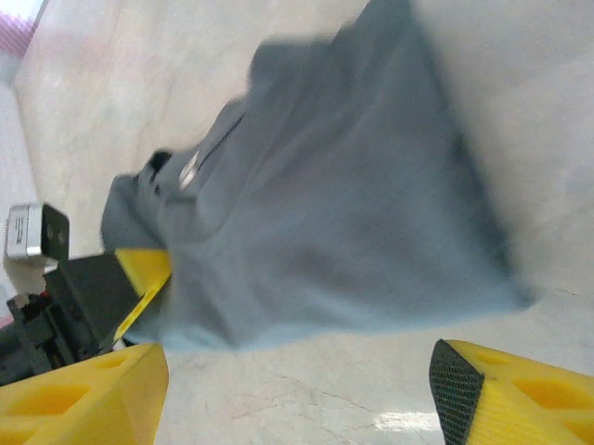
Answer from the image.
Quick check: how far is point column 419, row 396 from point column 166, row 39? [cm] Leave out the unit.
34.0

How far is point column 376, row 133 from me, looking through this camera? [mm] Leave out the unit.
179

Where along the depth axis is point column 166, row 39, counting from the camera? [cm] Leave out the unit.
32.3

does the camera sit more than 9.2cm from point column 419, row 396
Yes.

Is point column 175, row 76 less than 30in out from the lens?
Yes.

